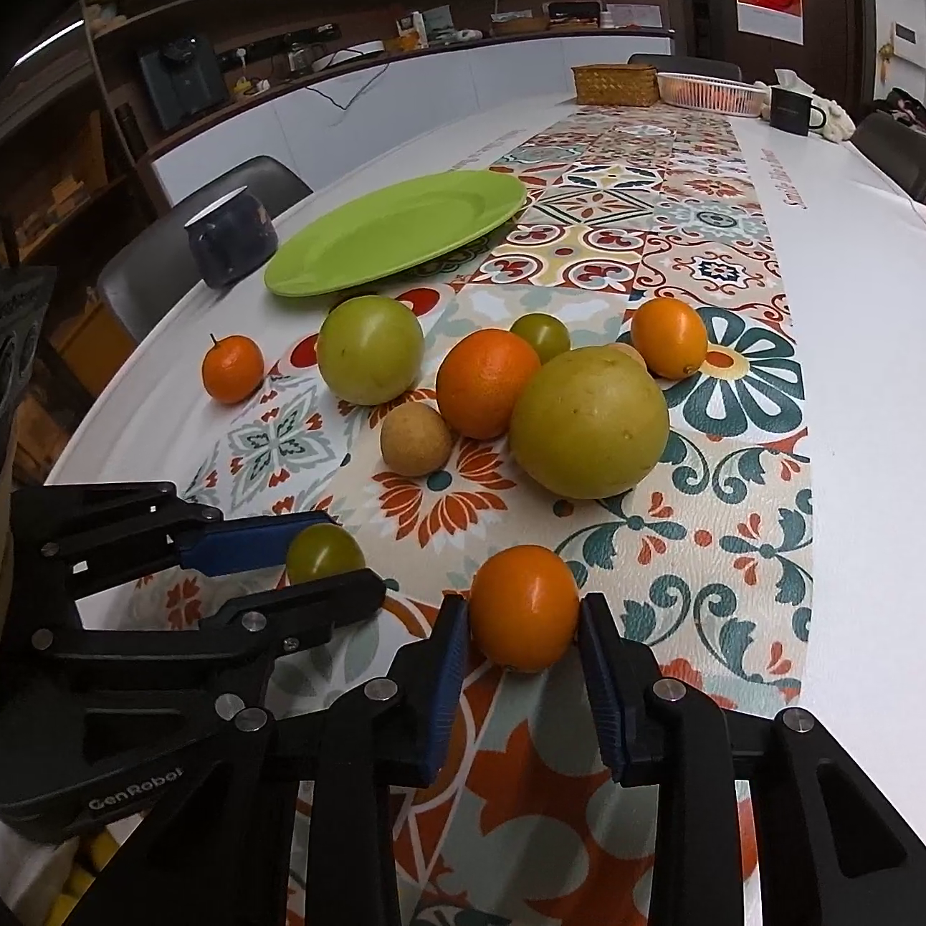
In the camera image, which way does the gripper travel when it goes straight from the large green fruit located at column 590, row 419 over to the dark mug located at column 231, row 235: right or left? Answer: Left
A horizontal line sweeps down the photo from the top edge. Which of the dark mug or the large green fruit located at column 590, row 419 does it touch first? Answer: The dark mug
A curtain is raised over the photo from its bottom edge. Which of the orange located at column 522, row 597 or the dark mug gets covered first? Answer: The orange
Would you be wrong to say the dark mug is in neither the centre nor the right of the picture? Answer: No
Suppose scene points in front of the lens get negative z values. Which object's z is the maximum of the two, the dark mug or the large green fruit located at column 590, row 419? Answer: The large green fruit
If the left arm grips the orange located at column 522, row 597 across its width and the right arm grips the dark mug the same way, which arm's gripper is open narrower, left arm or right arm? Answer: Left arm
